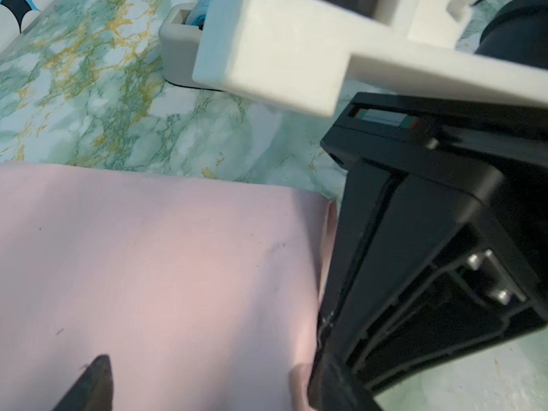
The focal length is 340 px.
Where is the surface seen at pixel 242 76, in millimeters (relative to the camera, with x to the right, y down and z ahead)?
(-7, -25, 70)

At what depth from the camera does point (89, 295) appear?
136 millimetres

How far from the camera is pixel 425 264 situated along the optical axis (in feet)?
0.344

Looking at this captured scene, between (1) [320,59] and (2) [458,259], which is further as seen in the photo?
(2) [458,259]

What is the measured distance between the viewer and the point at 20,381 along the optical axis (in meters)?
0.117

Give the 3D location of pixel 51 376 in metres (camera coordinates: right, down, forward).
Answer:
(-0.081, 0.059, 0.117)

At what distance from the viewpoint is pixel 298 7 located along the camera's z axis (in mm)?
69

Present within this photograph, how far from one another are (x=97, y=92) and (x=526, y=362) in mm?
359

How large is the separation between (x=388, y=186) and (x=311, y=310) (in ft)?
0.166

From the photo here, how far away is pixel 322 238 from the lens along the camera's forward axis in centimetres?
15.3

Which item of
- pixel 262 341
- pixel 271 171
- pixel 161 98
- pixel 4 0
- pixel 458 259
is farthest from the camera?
pixel 4 0

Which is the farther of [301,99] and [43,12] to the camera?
[43,12]

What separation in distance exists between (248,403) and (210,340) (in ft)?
0.073

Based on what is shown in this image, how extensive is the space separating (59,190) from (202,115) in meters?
0.159

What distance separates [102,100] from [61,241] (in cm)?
19.7

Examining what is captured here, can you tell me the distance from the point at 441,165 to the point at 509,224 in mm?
22

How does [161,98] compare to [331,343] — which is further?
[161,98]

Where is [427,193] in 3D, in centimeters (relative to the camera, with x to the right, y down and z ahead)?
(4.2, -0.4, 10.9)

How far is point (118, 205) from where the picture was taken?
0.153m

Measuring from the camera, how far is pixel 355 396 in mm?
83

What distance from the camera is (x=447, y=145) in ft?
0.394

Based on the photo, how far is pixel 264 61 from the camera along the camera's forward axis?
0.070m

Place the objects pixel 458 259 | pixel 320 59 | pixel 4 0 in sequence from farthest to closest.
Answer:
pixel 4 0, pixel 458 259, pixel 320 59
